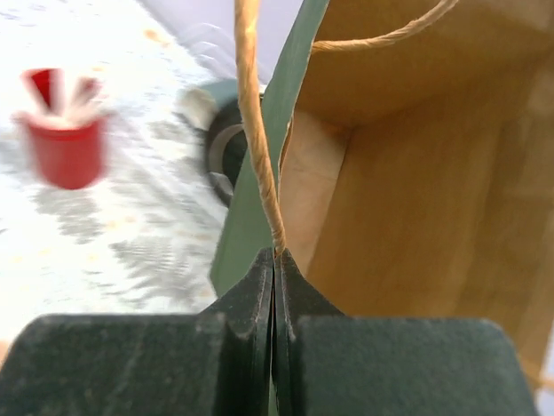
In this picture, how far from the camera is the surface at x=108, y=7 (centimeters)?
76.2 cm or so.
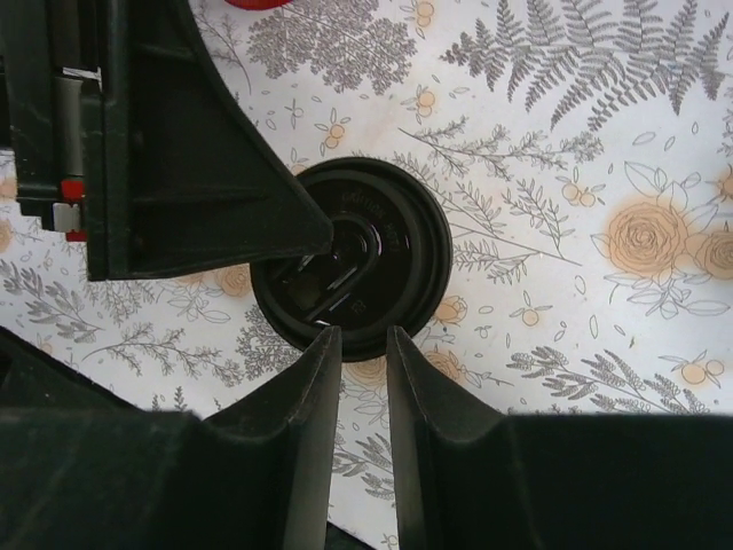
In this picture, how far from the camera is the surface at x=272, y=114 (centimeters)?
30.8 cm or so.
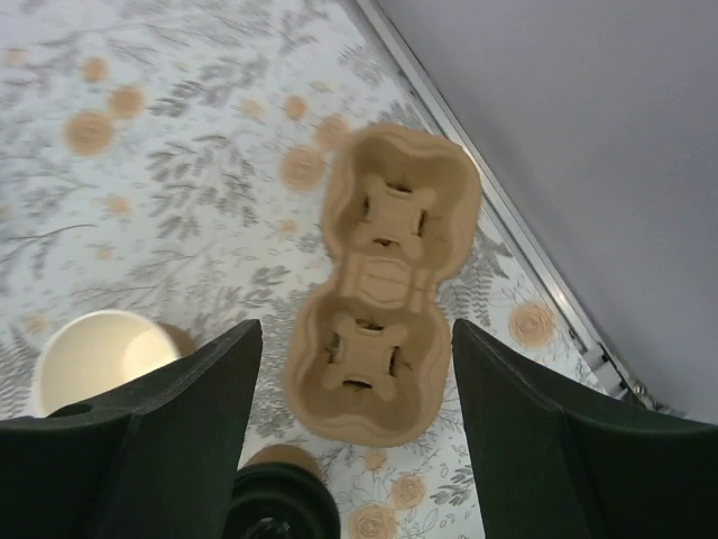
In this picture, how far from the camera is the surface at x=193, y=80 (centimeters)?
37.7 cm or so.
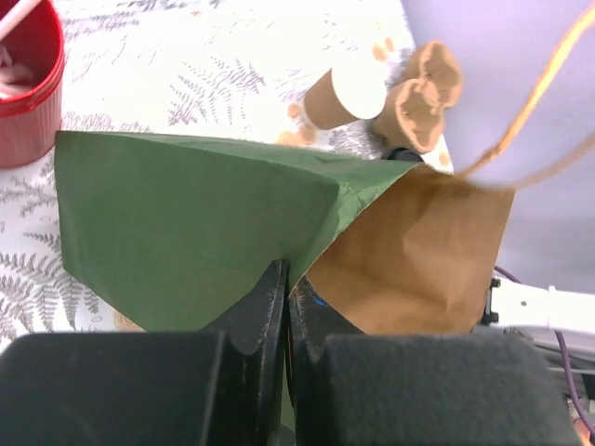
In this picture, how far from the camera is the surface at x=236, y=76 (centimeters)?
47.8 cm or so.
